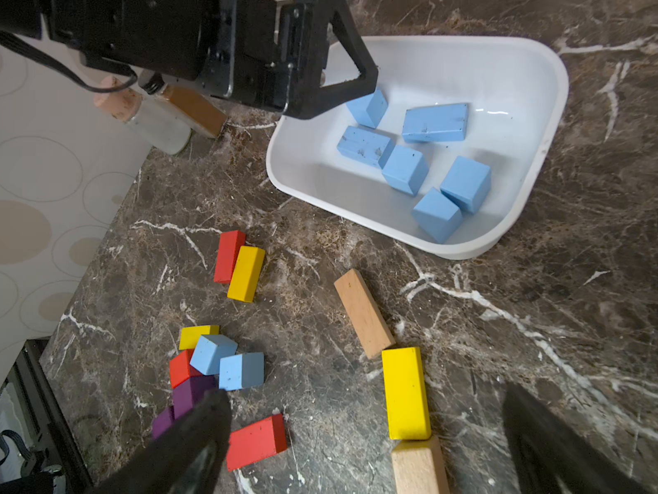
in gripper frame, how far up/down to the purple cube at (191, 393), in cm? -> For the arm to point straight at the purple cube at (191, 393), its up/down shift in the gripper frame is 17cm down.
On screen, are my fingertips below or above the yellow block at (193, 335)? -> The fingertips appear below the yellow block at (193, 335) in the picture.
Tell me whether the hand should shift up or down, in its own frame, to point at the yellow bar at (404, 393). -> In the gripper frame, the vertical direction toward the yellow bar at (404, 393) is down.
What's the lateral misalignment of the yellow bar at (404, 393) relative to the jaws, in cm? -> Around 3cm to the right.
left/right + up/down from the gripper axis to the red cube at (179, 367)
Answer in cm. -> Aligning the claw with the red cube at (179, 367) in the tool frame takes 21cm to the left and 16cm down.
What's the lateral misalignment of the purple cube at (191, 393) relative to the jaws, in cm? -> Around 18cm to the left.
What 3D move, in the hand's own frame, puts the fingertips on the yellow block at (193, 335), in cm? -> It's 21cm to the left, 15cm down and 19cm forward.
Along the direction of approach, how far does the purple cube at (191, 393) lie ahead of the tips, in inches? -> It's 5in.
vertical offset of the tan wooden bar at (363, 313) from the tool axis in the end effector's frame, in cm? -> You'd move 8cm down.
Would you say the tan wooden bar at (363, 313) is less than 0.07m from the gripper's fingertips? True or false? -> False
